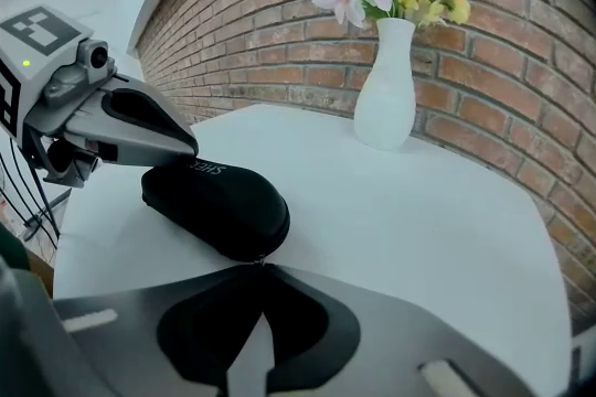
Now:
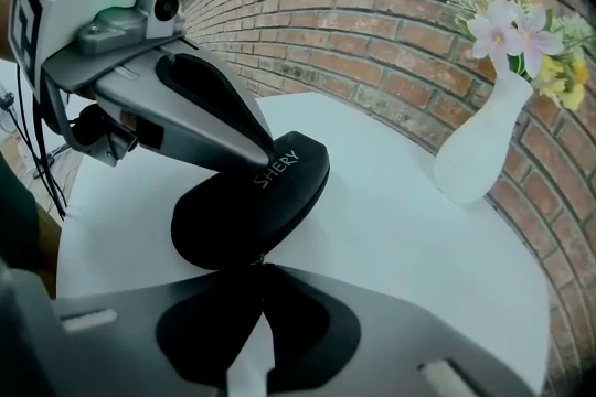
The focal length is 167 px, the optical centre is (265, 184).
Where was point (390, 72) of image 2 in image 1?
[308, 67]
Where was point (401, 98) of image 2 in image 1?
[323, 85]
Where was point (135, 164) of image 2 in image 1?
[112, 184]
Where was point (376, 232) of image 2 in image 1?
[290, 182]
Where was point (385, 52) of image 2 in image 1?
[300, 52]
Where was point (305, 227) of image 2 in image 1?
hidden
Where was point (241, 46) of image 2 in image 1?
[194, 81]
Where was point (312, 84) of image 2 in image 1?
[255, 98]
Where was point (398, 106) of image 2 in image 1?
[323, 92]
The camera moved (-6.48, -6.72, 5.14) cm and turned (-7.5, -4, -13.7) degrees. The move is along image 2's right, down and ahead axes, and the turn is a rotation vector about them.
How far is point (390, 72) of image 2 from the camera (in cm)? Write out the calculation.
In image 1: (308, 67)
Lens distortion: too large to triangulate
Depth by eye ≈ 28.3 cm
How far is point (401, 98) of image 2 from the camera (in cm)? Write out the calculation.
In image 1: (323, 85)
Lens distortion: too large to triangulate
Depth by eye ≈ 28.9 cm
